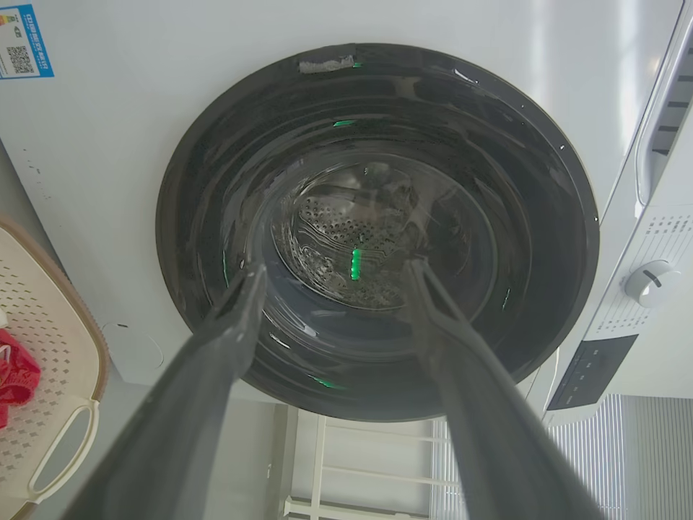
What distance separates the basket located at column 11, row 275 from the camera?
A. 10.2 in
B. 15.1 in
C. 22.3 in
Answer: B.
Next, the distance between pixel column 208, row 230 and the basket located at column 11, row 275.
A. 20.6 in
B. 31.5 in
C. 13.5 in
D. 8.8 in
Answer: D.
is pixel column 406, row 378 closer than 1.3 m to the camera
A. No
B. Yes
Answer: B.
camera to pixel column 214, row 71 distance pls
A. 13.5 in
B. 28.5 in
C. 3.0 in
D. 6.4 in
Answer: A.
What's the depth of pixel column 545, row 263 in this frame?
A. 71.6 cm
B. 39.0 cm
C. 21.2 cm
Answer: B.
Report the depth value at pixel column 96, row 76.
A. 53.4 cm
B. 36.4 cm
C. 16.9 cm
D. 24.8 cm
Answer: B.
